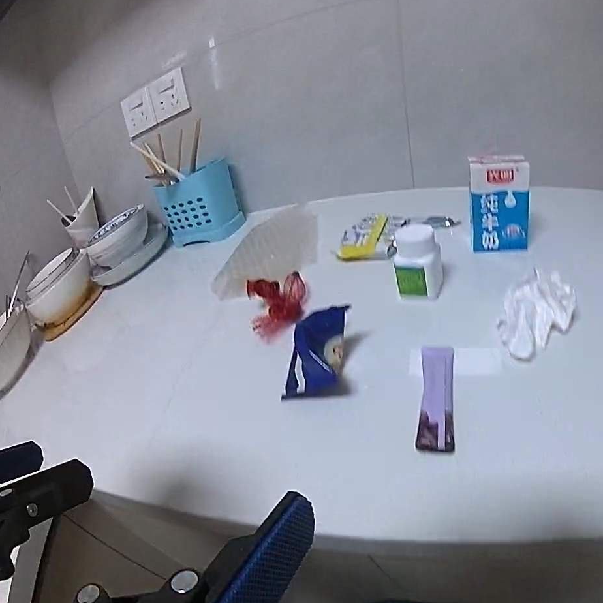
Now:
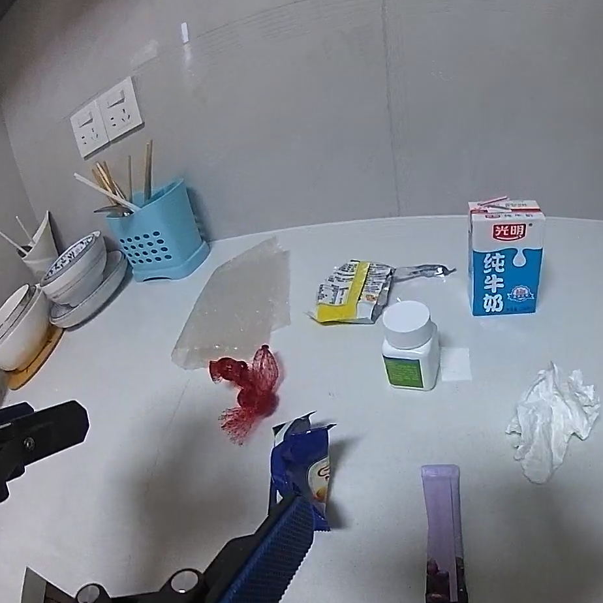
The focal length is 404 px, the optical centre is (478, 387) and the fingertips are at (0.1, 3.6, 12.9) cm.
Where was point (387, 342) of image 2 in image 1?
[398, 255]
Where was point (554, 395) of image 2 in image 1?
[537, 296]
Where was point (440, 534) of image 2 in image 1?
[433, 395]
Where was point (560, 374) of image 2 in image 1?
[542, 276]
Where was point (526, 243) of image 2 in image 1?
[515, 186]
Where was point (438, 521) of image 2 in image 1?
[432, 386]
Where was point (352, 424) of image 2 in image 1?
[366, 324]
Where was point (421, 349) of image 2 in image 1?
[425, 259]
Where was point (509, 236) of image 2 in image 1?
[500, 180]
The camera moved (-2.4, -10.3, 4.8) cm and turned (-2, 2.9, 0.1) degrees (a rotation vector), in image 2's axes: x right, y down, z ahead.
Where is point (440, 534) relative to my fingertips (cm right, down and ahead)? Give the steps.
In image 1: (433, 395)
Lens distortion: small
Without the rotation = (433, 395) rotated by (2, -2.9, -0.1) degrees = (412, 381)
Shift in y = 381 - 534 = -153 px
Pixels from centre = 381 - 387 = -6 px
Depth = (focal length * move down - pixels from centre * move ahead) / shift = (404 * (-10.3) - (-6) * 4.8) / (-153) = (-4161.2 - (-28.8)) / (-153) = -4132.4 / (-153) = 27.0 cm
Right of the camera ≈ -2.7 cm
Down from the camera ≈ 10.3 cm
From the fingertips = (right, down, depth) - fingertips = (-2.7, 10.3, 27.0) - (0.1, 3.6, 12.9) = (-2.8, 6.7, 14.1) cm
Between the fingers? no
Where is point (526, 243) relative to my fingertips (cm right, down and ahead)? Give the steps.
In image 1: (515, 186)
Lens distortion: too large to triangulate
Depth ≈ 34.0 cm
Right of the camera ≈ 4.2 cm
Down from the camera ≈ -12.7 cm
From the fingertips = (right, down, depth) - fingertips = (4.2, -12.7, 34.0) - (0.1, 3.6, 12.9) = (4.1, -16.3, 21.1) cm
Between the fingers? no
